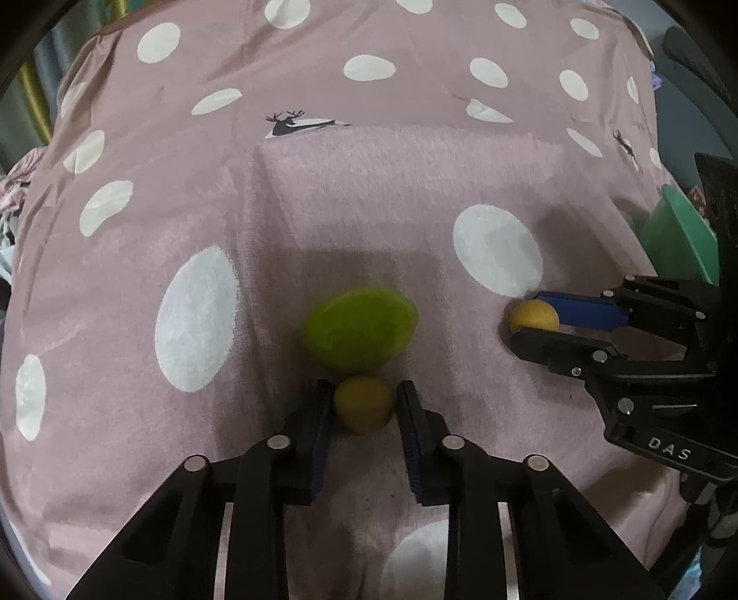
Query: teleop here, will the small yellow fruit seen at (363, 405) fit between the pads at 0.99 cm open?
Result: No.
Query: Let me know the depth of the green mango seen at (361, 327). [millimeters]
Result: Somewhere near 107 mm.
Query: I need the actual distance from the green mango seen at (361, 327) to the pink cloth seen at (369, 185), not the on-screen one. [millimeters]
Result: About 105 mm apart.
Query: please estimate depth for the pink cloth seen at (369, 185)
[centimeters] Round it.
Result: Close to 17 cm.
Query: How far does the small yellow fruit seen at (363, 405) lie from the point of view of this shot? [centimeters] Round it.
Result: Estimated at 10 cm.
